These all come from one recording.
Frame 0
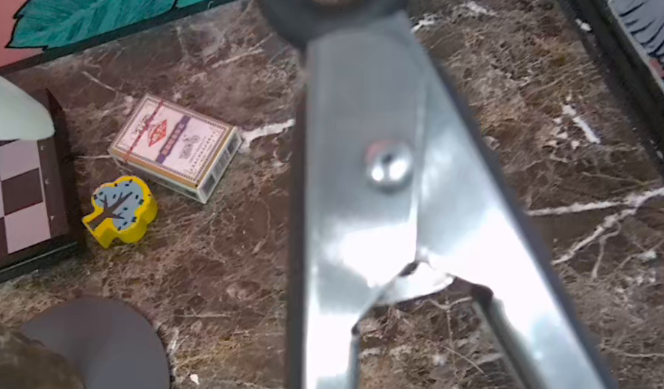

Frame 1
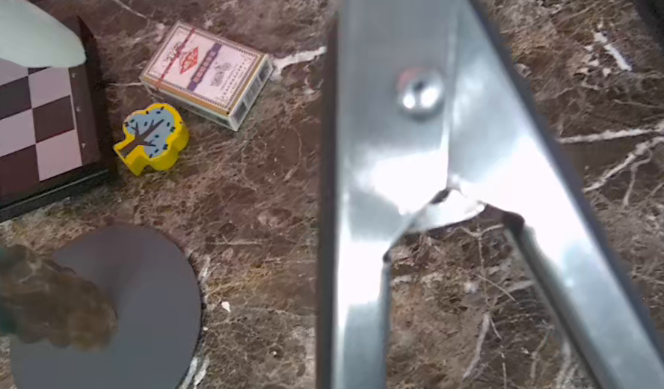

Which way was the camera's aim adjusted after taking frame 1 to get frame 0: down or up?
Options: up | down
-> up
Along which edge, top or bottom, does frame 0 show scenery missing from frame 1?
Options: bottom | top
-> top
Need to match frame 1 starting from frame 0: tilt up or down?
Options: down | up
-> down
